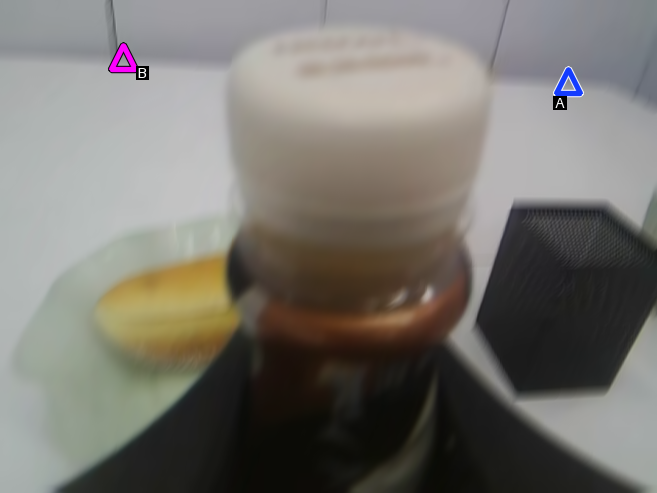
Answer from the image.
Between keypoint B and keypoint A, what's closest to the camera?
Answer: Keypoint B.
